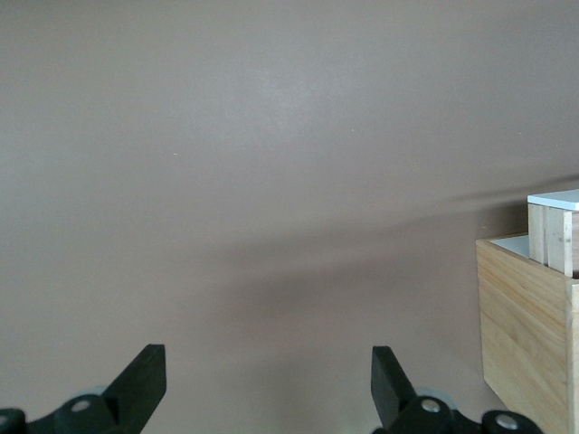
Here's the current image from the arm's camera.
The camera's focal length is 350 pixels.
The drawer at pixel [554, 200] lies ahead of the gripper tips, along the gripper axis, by 25 centimetres.
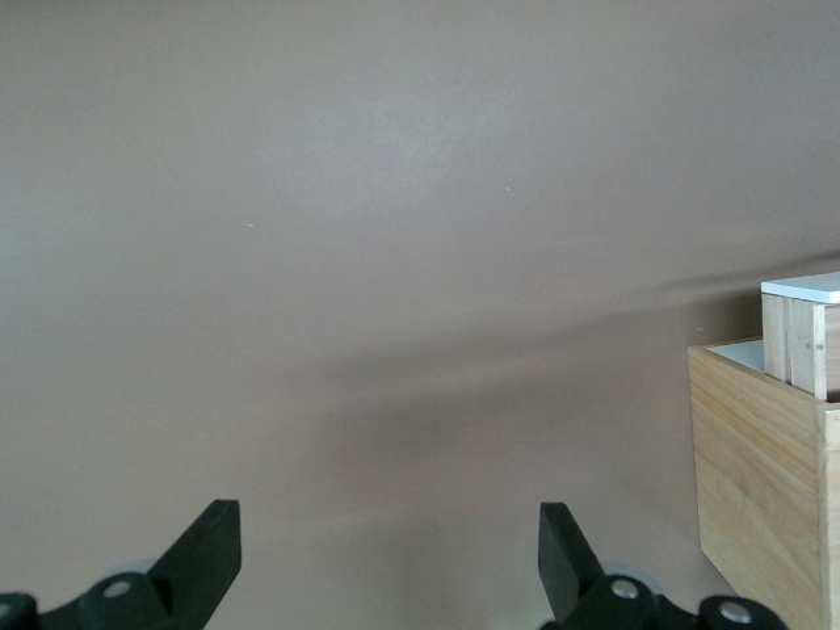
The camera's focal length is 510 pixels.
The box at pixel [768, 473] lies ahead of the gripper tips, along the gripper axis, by 28 centimetres.
